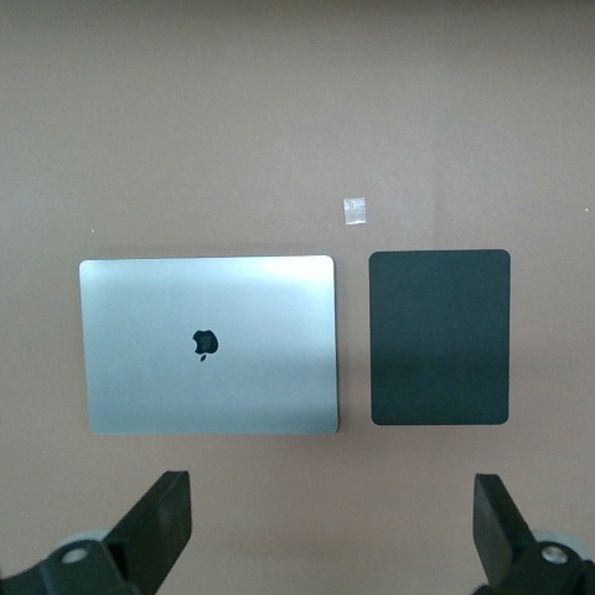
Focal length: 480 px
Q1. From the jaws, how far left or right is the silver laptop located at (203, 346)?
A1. left 17.9 centimetres

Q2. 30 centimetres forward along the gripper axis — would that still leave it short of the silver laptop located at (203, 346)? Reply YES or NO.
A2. YES

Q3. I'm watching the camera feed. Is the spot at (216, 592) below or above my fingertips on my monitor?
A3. below

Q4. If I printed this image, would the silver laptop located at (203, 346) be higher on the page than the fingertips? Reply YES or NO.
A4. YES

